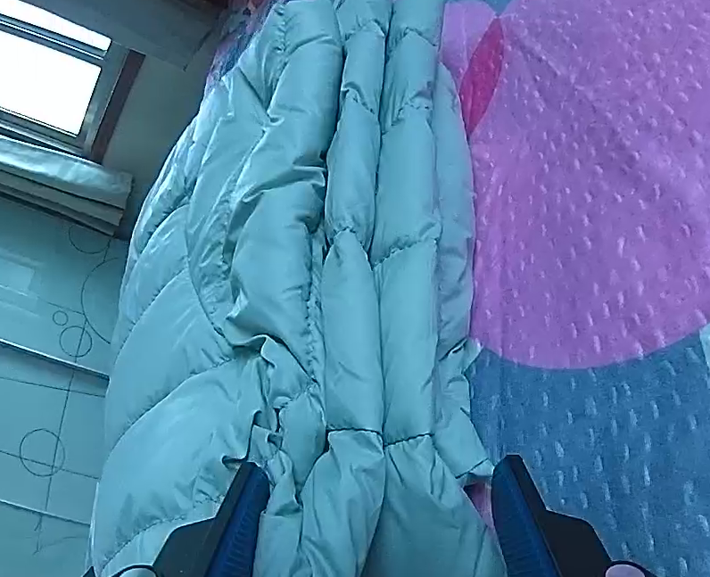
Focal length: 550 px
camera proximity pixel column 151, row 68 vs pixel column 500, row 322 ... Pixel column 500, row 322.
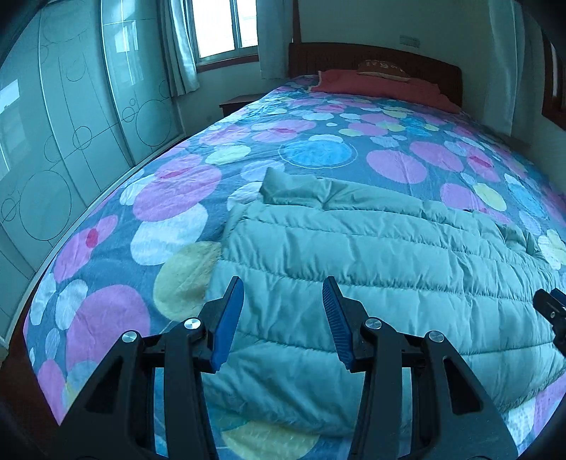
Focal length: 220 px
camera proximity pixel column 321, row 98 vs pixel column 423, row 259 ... Pixel column 423, row 259.
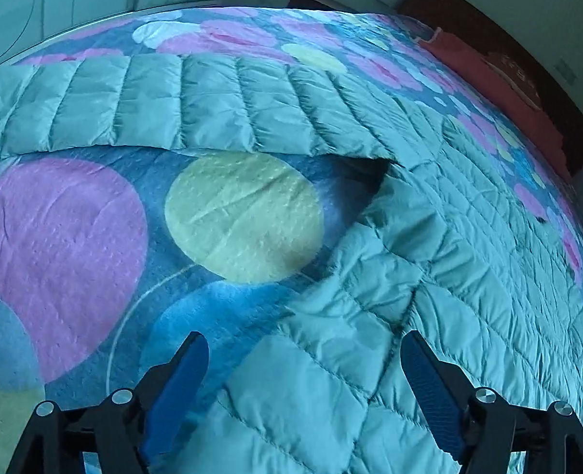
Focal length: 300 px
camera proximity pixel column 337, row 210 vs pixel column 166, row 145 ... Pixel column 166, row 145.
